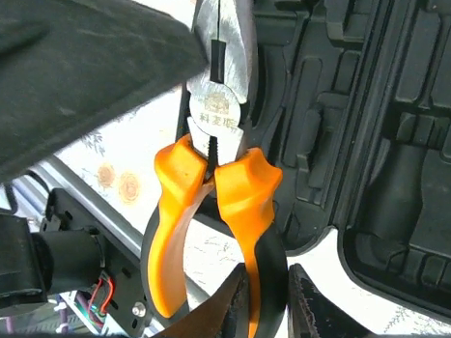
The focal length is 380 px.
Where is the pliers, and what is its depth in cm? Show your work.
Pixel: (244, 180)
Opposite edges: (155, 169), (281, 175)
Size in pixels = sqrt((281 - 155)^2 + (175 - 169)^2) = 126 px
Physical size ≈ 3.9 cm
Depth = focal length * physical size / size in pixels = 380 * 3.9 / 126 = 11.8 cm
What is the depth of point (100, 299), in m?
0.40
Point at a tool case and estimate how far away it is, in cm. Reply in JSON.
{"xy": [414, 112], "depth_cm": 23.1}
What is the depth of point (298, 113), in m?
0.28
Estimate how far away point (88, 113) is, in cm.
9.0
